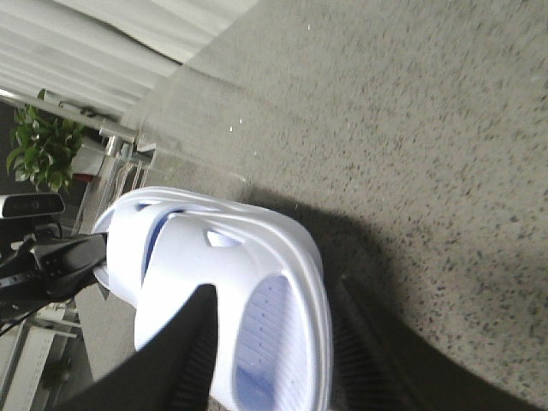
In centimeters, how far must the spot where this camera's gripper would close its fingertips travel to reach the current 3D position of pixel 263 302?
10.5

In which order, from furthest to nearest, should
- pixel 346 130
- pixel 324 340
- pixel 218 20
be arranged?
pixel 218 20
pixel 346 130
pixel 324 340

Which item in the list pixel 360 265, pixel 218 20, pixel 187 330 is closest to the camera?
pixel 187 330

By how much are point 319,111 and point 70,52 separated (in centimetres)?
91.0

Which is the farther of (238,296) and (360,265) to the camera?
(360,265)

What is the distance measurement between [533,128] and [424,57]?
0.098 metres

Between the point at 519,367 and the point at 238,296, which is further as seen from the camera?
the point at 238,296

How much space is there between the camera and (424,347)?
7.9 centimetres

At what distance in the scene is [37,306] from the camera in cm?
38.0

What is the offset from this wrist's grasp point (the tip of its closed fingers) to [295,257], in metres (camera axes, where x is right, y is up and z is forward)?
(0.009, 0.000, 0.101)

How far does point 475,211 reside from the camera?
204mm

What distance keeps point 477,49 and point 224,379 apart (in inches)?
8.61

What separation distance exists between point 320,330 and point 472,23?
192 millimetres

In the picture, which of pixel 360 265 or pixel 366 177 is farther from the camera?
pixel 366 177

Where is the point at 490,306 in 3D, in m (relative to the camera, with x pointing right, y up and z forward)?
(0.092, -0.048, 0.184)

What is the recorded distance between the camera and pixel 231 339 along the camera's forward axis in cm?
20.5

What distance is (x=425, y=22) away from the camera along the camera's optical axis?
0.278 meters

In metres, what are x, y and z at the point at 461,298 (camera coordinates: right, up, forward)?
(0.086, -0.047, 0.196)

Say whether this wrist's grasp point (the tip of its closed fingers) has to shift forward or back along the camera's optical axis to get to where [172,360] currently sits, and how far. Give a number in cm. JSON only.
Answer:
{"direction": "back", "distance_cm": 4.1}

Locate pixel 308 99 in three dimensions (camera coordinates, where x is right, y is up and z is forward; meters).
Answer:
(0.029, 0.089, 0.383)

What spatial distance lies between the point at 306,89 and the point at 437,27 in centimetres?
14.7

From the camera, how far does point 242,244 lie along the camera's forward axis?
9.41 inches

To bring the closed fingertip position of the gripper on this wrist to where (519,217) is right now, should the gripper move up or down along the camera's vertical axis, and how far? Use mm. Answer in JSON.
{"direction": "up", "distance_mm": 23}

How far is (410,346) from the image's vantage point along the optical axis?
0.258 ft

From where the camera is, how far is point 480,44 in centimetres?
23.3

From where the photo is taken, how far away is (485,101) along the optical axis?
219 mm

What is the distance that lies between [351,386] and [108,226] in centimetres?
33.5
